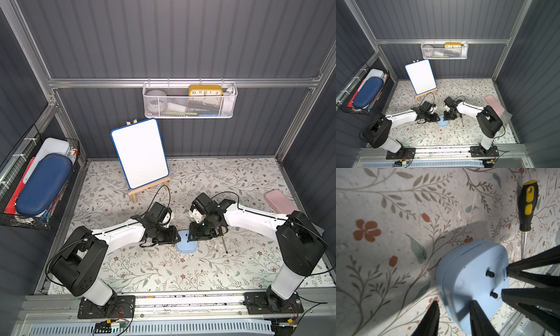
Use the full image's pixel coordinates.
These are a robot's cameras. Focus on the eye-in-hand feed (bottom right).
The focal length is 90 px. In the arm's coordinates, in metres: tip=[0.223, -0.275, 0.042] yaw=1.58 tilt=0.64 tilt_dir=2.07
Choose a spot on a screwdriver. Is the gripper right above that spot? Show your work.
Screwdriver: at (528, 206)
Going straight down, the gripper lands at: (453, 305)
Offset right in the picture ≈ 0.159 m
Offset up in the picture ≈ 0.110 m
Picture right, in the arm's axes = (cos(yaw), sin(yaw)) = (cos(1.58), sin(1.58)) = (-0.009, 1.000)
Picture up, in the arm's axes = (-sin(yaw), cos(yaw)) = (-1.000, -0.009)
Move = offset right × picture right + offset up × picture up = 0.159 × (-0.009, 1.000) + 0.110 × (-1.000, -0.009) = (-0.111, 0.158) m
Goal = tip + move = (0.223, -0.275) + (-0.111, 0.158) = (0.112, -0.117) m
Length of the move = √((-0.111)² + 0.158²) = 0.193 m
Lined up (within 0.02 m)? 0.193 ≥ 0.02, so no
